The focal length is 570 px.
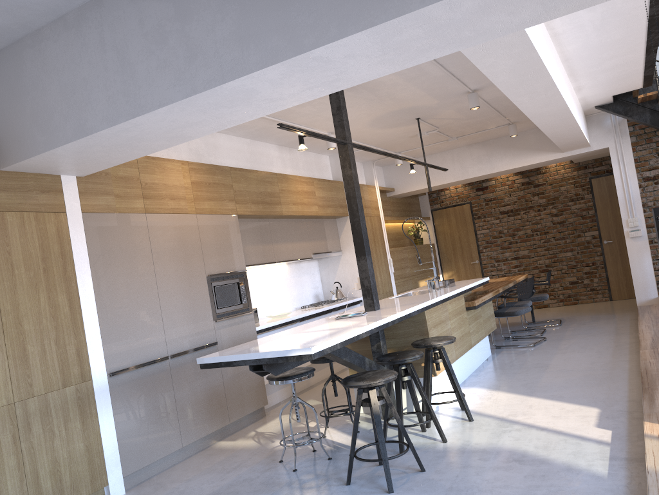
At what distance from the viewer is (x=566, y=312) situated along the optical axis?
9.26 m

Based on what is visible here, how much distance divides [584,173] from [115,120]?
8.71m

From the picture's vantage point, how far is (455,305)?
18.2ft

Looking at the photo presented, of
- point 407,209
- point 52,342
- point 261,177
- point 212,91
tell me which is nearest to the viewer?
point 212,91

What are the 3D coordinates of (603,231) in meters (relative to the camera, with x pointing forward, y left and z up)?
(9.67, -4.65, 0.42)

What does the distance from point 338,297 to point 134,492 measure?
4.12m

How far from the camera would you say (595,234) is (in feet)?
32.0

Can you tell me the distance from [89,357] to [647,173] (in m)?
7.37

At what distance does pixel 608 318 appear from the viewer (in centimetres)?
794

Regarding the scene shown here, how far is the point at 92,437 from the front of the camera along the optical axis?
12.5ft

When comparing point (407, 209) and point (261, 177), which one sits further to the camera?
point (407, 209)

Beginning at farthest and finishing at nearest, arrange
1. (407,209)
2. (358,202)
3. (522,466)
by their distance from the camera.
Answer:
(407,209), (358,202), (522,466)

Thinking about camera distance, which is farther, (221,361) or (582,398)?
(582,398)

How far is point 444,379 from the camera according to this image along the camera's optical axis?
5148 millimetres

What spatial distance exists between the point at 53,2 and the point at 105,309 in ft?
6.65

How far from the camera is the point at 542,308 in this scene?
10215 millimetres

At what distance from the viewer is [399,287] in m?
9.06

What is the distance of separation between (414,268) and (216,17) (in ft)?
24.5

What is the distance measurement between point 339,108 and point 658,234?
505cm

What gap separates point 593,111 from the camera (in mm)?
7933

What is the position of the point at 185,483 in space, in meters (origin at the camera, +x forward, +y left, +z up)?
(3.99, 1.01, -1.59)

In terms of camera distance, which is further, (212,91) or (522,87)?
(522,87)

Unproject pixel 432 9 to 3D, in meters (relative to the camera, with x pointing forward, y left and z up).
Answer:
(2.26, -0.41, 0.98)
